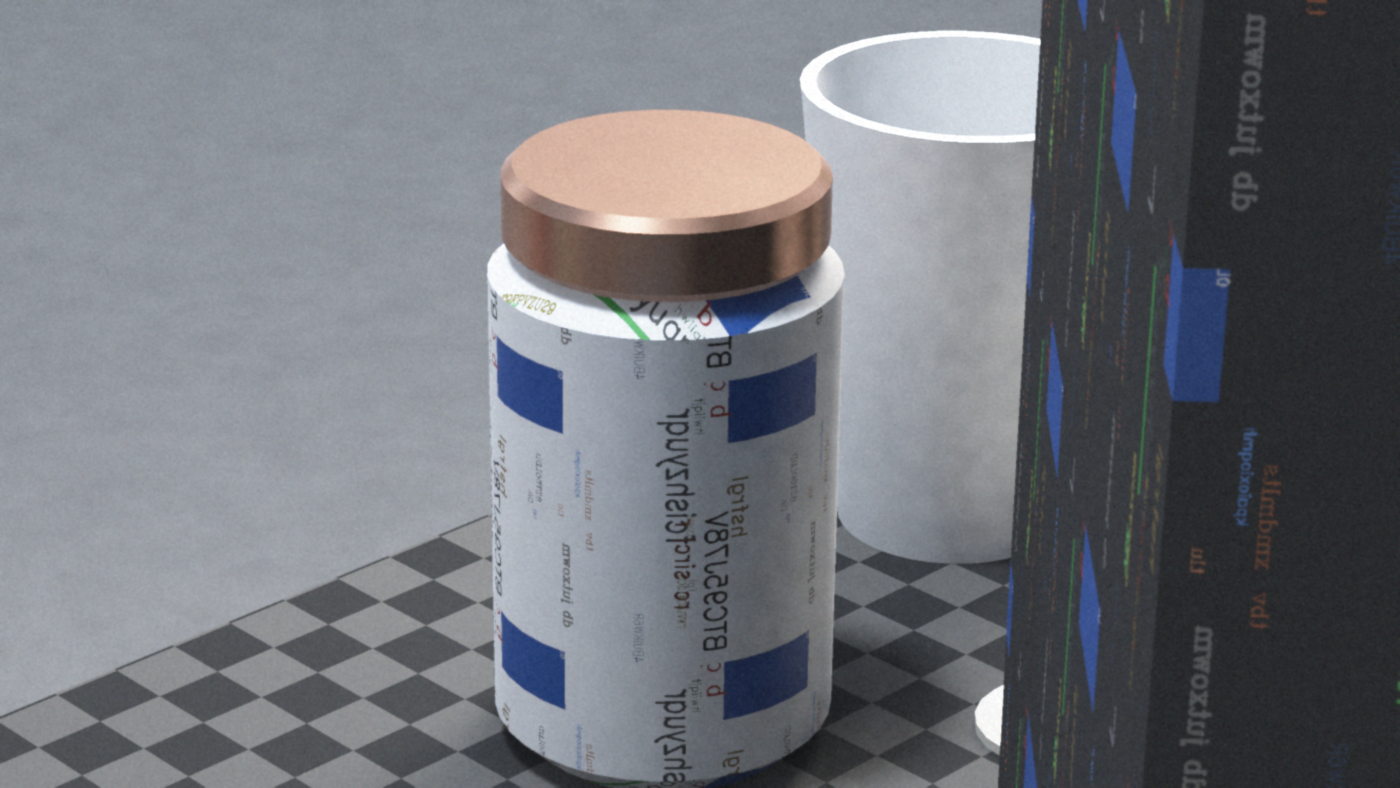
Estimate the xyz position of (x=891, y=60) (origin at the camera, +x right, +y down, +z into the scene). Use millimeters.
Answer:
(40, -69, 675)

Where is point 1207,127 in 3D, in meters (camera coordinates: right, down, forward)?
(0.050, -0.026, 0.322)

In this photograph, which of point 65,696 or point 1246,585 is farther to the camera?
point 65,696

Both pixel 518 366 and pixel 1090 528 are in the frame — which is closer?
pixel 1090 528

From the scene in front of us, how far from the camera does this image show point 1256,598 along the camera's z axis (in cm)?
34.3

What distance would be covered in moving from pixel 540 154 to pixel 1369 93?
0.262 m

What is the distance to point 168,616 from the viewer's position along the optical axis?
261.9 centimetres

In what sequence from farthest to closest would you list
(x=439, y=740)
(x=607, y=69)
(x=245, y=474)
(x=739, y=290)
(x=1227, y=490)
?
(x=607, y=69) > (x=245, y=474) > (x=439, y=740) > (x=739, y=290) > (x=1227, y=490)

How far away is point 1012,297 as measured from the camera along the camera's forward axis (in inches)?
25.07

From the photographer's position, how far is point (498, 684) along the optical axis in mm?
595

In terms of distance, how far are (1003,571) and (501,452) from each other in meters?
0.137

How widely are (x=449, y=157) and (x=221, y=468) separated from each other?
2.640 ft

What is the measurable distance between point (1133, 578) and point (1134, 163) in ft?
0.159

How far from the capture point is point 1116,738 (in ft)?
1.251

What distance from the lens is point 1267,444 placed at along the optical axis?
33.6 centimetres

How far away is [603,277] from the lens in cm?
54.1

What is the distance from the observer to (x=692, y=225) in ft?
1.762
